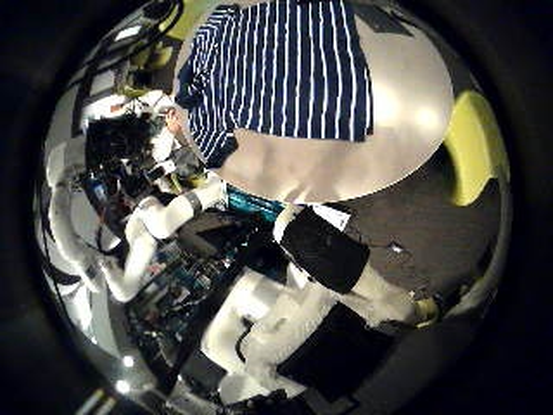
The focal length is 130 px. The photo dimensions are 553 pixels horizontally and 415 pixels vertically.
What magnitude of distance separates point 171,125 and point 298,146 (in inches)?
33.21

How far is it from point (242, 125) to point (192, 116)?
0.235 m

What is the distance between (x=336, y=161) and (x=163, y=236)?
0.543m

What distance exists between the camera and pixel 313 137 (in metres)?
0.241

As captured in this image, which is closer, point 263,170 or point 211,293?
point 211,293

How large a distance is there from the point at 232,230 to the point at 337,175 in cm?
47.5

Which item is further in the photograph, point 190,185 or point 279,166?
point 190,185

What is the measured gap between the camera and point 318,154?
26.2 centimetres

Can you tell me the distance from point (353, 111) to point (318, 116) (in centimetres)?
6.9

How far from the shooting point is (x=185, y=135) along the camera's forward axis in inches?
16.73

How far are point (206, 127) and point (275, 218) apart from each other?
39.9cm

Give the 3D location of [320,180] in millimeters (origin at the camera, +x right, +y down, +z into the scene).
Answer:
(111, -54, 286)

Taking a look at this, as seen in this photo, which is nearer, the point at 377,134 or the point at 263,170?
the point at 377,134

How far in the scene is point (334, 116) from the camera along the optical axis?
0.671 feet

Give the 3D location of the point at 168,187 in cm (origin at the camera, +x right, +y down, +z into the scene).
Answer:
(-119.1, -19.3, 125.0)

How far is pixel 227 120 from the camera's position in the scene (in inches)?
12.33

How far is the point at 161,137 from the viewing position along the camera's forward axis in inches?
27.08

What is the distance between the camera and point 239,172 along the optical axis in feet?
1.269

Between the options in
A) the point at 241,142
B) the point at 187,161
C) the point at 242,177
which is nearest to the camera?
the point at 241,142

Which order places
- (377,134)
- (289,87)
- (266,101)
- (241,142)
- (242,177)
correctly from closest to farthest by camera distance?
1. (377,134)
2. (289,87)
3. (266,101)
4. (241,142)
5. (242,177)

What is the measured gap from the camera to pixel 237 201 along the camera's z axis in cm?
54.6

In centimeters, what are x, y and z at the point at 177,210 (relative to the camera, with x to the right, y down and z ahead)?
(-32.6, 2.0, 38.8)

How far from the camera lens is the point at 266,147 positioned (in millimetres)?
311
